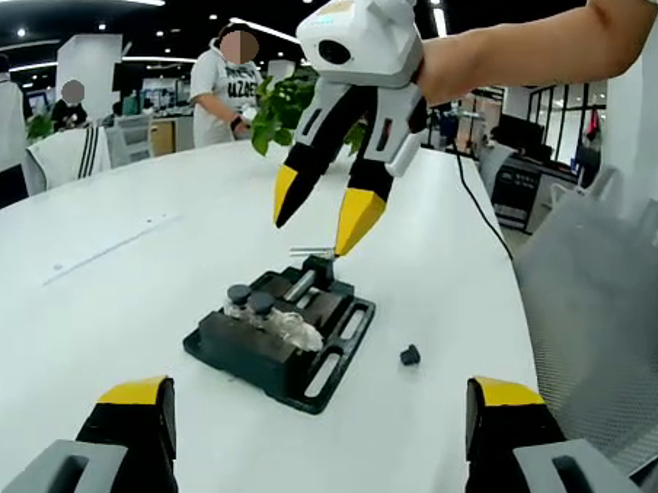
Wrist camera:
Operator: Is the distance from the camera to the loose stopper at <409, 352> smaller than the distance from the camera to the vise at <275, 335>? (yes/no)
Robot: no
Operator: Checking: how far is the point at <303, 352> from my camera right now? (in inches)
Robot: ~8.8 in
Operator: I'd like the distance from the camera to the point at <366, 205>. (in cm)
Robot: ~20.9 cm
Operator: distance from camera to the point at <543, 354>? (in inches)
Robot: ~10.8 in
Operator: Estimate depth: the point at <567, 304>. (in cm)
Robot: ~28.4 cm
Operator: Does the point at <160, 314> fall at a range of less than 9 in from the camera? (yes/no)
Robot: no
